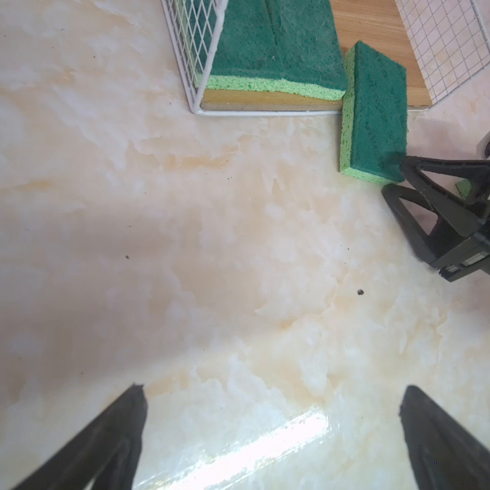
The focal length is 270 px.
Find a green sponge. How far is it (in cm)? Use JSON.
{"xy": [375, 97], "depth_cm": 26.8}
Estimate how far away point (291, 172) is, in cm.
24.4
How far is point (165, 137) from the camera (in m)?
0.20
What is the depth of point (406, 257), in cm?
28.1
